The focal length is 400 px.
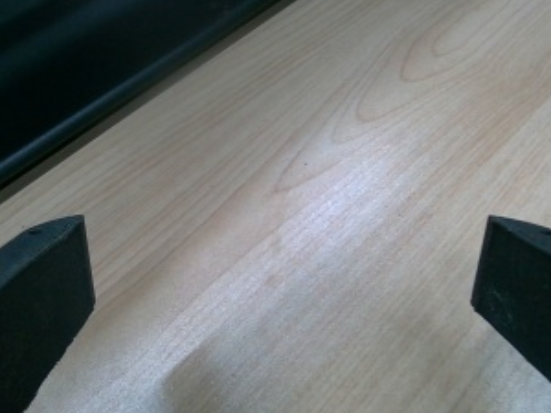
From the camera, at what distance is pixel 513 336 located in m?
0.089

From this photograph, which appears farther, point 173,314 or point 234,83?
point 234,83

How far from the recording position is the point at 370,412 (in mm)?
142

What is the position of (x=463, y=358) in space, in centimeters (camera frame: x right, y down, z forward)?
(6.7, 5.5, 14.9)

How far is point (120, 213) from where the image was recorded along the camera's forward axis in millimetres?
209

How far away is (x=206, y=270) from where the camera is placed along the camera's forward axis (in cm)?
18.3

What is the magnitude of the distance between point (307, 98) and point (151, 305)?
0.153 meters

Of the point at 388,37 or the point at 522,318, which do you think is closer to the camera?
the point at 522,318

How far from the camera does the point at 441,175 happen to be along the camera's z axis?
201 millimetres

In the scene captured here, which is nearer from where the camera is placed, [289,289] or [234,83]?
[289,289]

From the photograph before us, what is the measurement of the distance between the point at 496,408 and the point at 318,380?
0.059 m

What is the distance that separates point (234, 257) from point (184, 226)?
0.033 m

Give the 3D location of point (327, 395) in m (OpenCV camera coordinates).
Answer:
(0.019, 0.069, 0.146)

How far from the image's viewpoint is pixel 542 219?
0.593 feet

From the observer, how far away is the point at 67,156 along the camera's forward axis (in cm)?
23.5

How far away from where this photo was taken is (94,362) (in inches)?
6.35

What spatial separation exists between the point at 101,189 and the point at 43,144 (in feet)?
0.143

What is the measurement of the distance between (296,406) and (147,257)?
0.096 m

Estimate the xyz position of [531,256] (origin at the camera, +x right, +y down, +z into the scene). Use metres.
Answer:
(0.049, 0.010, 0.081)

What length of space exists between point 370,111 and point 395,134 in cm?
2.4

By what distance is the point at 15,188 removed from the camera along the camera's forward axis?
0.216 metres

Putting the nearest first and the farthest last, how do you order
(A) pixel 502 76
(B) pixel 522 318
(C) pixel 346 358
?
(B) pixel 522 318, (C) pixel 346 358, (A) pixel 502 76

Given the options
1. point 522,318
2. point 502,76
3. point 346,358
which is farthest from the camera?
point 502,76
